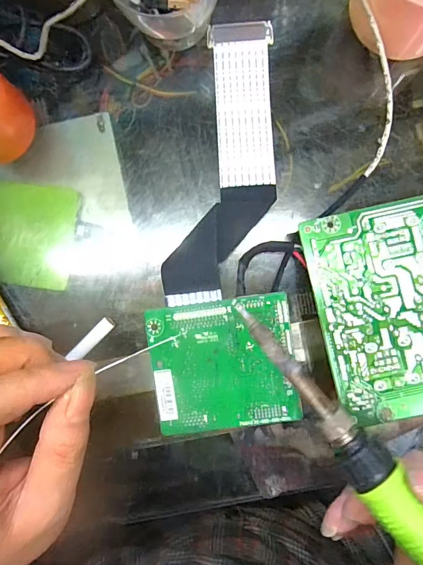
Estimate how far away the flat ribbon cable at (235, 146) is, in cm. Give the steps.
Edge pixels: (261, 20), (205, 302)
True size ≈ 16.3 cm
Size in pixels = √((261 − 205)² + (302 − 20)²) = 288 px
Focal length ≈ 400 px
Distance from the camera = focal length × true size / size in pixels = 400 × 16.3 / 288 = 22.6 cm
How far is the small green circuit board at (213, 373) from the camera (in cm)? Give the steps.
Edge pixels: (152, 371), (292, 352)
True size ≈ 7.7 cm
Size in pixels = √((292 − 152)² + (371 − 352)²) = 141 px
Distance from the camera = focal length × true size / size in pixels = 400 × 7.7 / 141 = 21.8 cm
